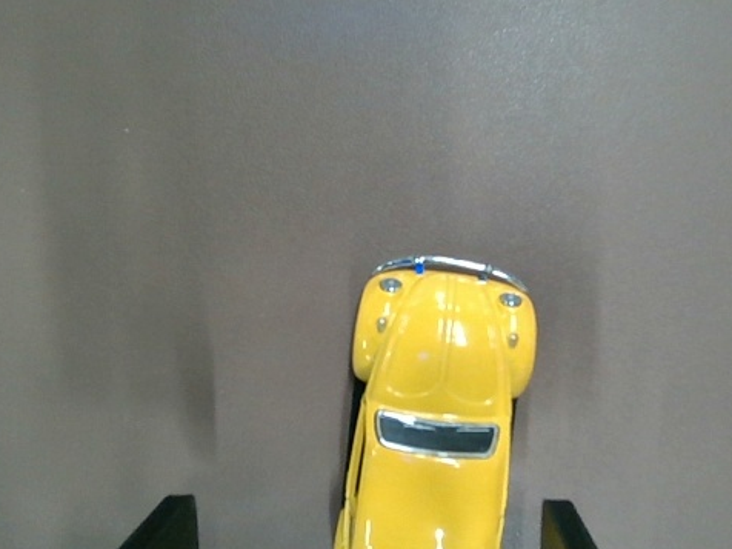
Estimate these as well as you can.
The real-world distance between the surface at (x=718, y=229) and the surface at (x=551, y=380) is approximately 6.3 cm.
From the look of it, the surface at (x=117, y=28) is 16.7 cm from the camera.
Measured from the camera, the surface at (x=718, y=229) is 15.8 cm away.
In this image, the depth of the surface at (x=283, y=82) is roughly 16.5 cm.
Looking through the camera, the surface at (x=551, y=380) is about 16.4 cm away.
